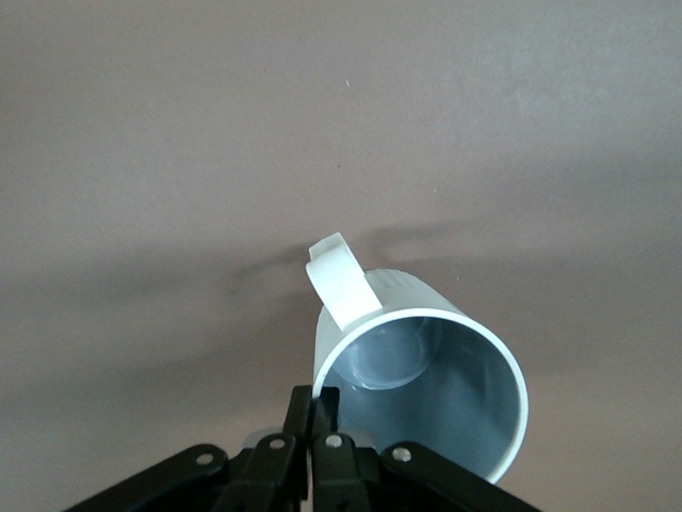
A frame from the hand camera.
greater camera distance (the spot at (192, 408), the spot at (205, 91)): The spot at (192, 408)
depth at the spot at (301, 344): 11 inches
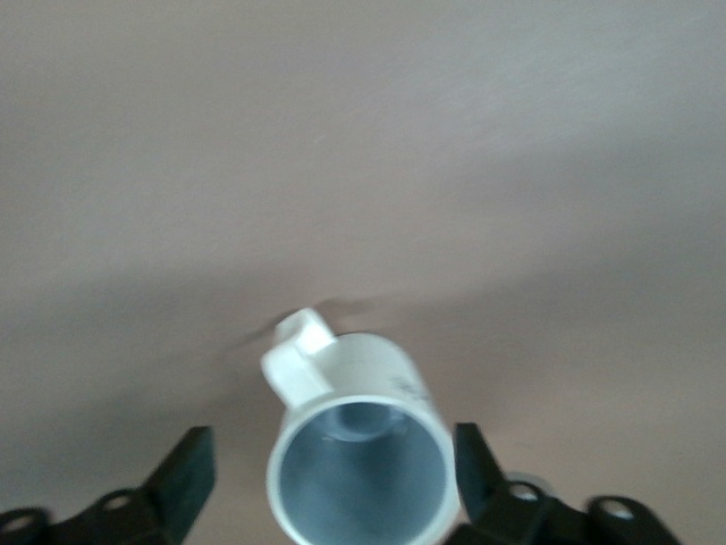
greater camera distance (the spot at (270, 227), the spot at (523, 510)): The spot at (270, 227)
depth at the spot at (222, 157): 10 inches
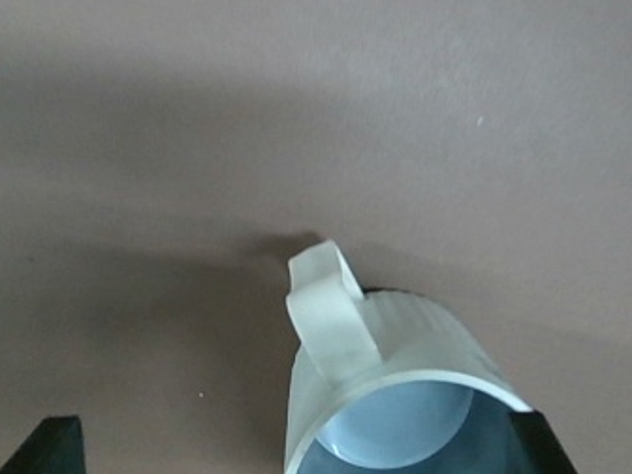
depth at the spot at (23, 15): 10 inches
